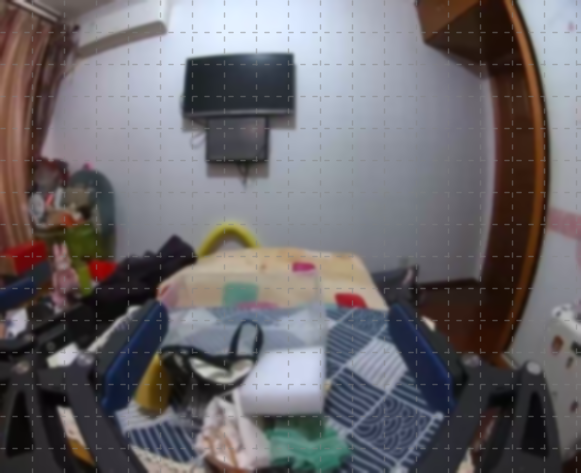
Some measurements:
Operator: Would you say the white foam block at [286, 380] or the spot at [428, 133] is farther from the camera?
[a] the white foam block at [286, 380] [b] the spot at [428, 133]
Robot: b
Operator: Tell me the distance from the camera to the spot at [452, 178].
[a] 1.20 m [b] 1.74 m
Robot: b
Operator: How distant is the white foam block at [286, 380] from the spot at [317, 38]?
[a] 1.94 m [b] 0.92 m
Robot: a
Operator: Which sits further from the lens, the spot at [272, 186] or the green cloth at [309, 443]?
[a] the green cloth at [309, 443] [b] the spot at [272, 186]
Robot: b
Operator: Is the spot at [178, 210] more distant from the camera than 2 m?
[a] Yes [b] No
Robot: b
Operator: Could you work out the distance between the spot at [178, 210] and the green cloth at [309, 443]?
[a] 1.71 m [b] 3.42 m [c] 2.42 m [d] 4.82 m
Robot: a
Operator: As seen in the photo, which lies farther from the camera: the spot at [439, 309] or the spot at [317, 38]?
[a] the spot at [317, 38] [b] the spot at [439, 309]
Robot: b
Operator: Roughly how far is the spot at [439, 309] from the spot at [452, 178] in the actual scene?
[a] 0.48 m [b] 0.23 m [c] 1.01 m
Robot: c
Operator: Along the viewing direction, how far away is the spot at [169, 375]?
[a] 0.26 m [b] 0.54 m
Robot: a
